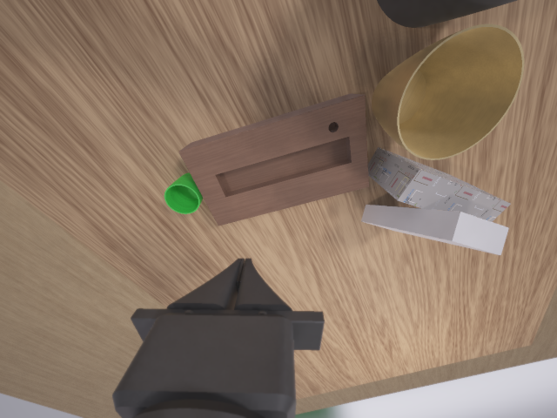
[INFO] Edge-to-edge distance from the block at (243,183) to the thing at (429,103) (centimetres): 1.3 cm
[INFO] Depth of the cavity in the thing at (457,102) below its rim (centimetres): 8.2 cm
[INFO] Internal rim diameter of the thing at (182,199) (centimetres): 3.8 cm
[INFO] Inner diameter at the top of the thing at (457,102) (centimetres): 9.1 cm
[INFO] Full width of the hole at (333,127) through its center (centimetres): 1.0 cm
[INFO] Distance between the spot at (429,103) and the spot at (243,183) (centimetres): 23.2 cm
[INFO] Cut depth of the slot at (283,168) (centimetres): 1.3 cm
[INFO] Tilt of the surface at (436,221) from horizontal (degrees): 90°
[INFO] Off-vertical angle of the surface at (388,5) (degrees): 4°
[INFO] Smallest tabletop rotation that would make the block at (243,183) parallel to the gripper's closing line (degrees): 15°
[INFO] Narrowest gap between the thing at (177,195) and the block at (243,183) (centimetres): 0.4 cm
